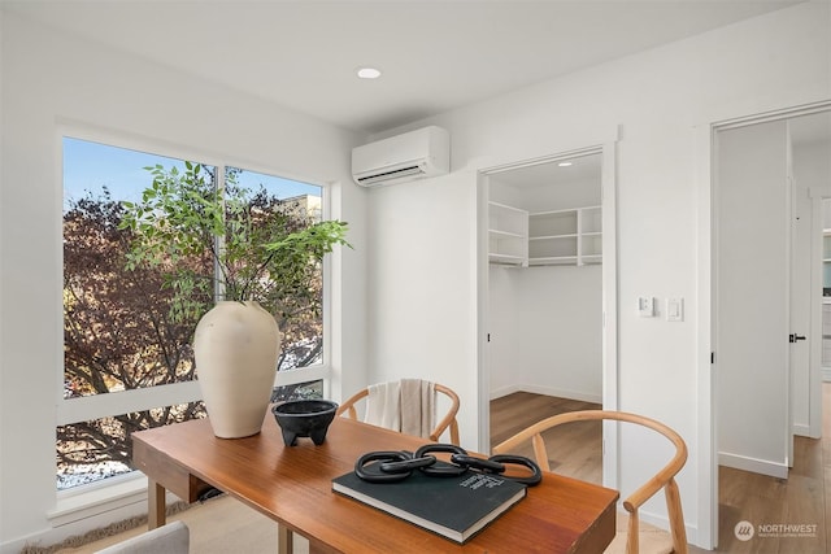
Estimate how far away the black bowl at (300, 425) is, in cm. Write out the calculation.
Opposite edges: (271, 410), (337, 410)
Physical size: about 18.8 cm
Size in the image = 337 - 271 = 66 px
Focal length: about 480 px
Depth = focal length * physical size / size in the image = 480 * 18.8 / 66 = 136.7 cm
